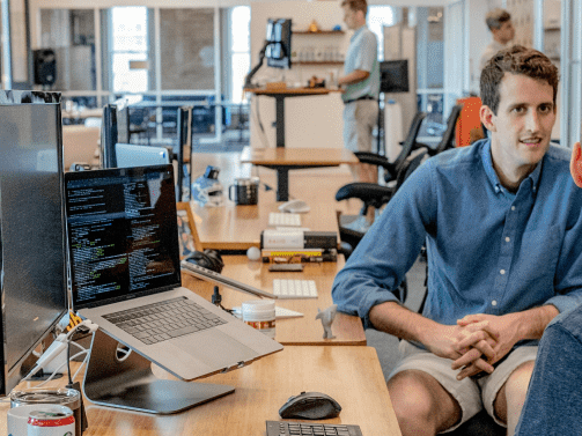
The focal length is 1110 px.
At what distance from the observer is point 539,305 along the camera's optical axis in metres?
2.61

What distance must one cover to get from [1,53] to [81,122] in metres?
3.24

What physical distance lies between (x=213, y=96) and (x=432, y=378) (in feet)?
53.2

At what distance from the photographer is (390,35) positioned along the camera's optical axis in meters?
16.2

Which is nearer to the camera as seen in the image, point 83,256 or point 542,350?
point 542,350

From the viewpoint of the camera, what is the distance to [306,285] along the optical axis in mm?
2922

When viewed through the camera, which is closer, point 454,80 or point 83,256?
point 83,256

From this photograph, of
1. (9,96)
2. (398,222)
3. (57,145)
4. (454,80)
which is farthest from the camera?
(454,80)

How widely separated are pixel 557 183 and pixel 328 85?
7.71 metres

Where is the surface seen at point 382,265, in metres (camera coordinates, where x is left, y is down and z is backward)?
(-0.22, 0.11, -2.67)

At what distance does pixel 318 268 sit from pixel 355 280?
593mm

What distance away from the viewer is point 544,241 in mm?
2609

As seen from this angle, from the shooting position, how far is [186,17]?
18148mm

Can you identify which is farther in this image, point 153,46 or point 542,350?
point 153,46

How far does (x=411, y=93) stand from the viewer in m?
14.8

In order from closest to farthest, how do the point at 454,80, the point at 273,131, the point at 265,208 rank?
the point at 265,208, the point at 273,131, the point at 454,80

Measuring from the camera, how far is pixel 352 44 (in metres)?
9.54

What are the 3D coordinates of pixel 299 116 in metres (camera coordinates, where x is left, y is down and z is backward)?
(-0.09, -1.02, -11.19)

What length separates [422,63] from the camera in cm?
1806

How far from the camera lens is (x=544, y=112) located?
2599mm

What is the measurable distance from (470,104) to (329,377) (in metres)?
6.51

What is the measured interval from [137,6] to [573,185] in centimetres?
1614

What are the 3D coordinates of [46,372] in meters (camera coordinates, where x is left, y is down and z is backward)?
(0.47, 0.30, -2.14)
